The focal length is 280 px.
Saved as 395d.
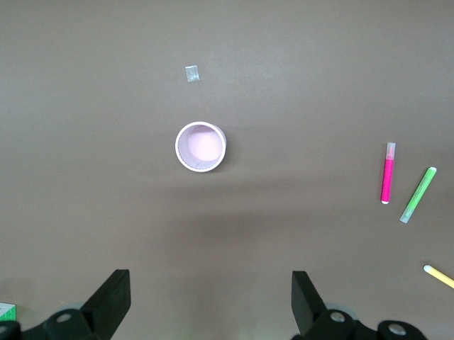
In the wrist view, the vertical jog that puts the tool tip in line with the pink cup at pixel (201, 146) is 8.0 cm up.
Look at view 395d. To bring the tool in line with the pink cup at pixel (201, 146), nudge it left.
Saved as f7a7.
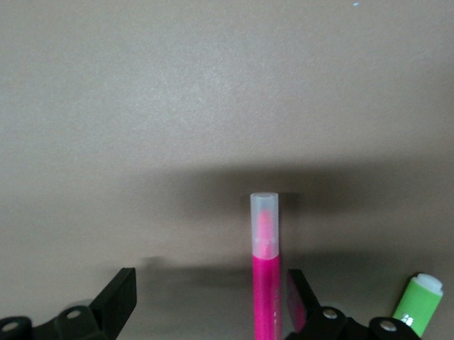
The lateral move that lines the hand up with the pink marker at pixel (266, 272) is 3.1 cm right.
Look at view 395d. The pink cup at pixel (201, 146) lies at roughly 58.7 cm from the camera.
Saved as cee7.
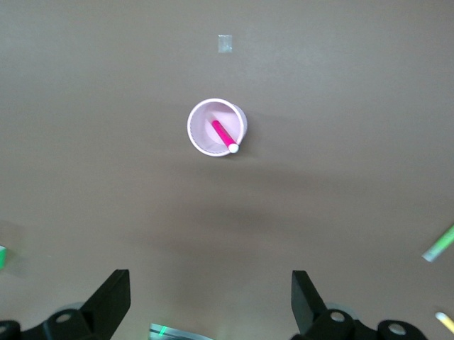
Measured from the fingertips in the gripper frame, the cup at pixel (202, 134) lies 3.9 cm left, 10.2 cm up and 34.4 cm forward.
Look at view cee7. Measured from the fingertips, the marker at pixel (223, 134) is 30.9 cm away.
